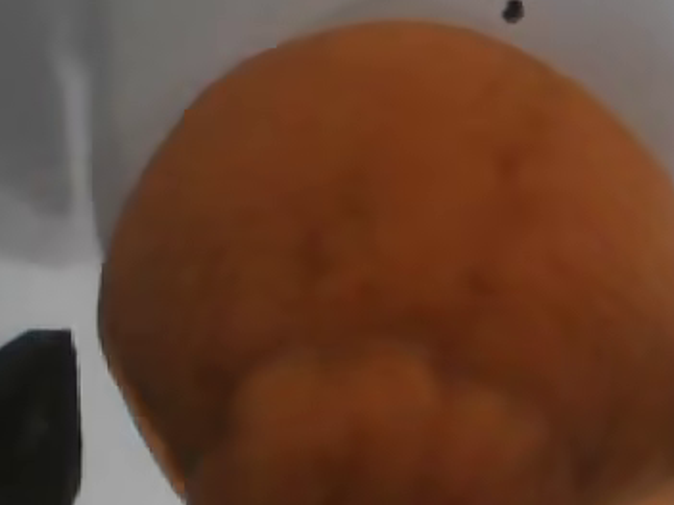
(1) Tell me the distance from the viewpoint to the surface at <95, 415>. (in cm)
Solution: Close to 18.3 cm.
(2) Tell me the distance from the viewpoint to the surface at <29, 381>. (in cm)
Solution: That's 10.9 cm.
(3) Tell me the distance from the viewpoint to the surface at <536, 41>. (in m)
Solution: Around 0.144 m.
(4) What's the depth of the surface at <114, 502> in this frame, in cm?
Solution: Around 19.0 cm.
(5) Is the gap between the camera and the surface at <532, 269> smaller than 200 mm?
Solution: Yes.
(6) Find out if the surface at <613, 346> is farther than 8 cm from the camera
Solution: Yes.
